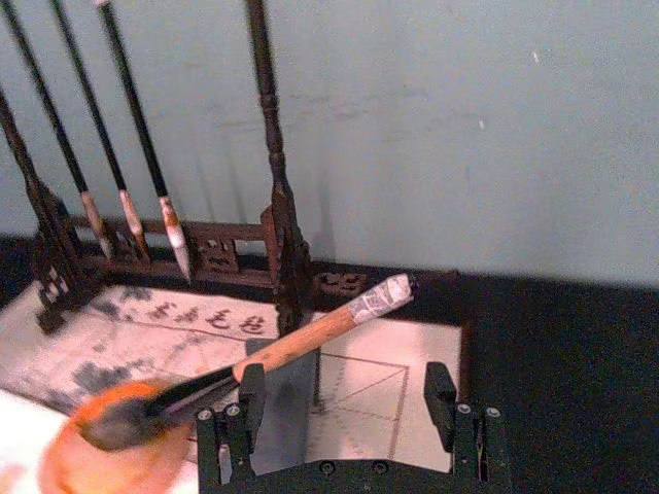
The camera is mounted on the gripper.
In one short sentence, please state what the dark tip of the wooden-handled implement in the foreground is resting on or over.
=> The dark tip is over a rounded orange object.
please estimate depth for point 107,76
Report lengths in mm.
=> Around 445 millimetres.
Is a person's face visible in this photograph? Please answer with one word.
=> No
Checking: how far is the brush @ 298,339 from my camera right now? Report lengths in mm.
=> The brush @ 298,339 sits about 218 millimetres away.
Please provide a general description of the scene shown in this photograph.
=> The photograph shows a dark surface against a plain pale wall, with several slender brushes hanging from a dark, carved stand. Sheets bearing dark ink markings lie nearby, and a thicker implement with a wooden section and a pale wrapped end rests at an angle in the foreground. The black jaws of a gripper are visible at the lower edge.
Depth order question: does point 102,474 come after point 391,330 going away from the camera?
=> no
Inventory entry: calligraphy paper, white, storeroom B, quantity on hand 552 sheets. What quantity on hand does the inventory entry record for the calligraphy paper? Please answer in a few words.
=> 552 sheets
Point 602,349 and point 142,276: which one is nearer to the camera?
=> Point 602,349 is closer.
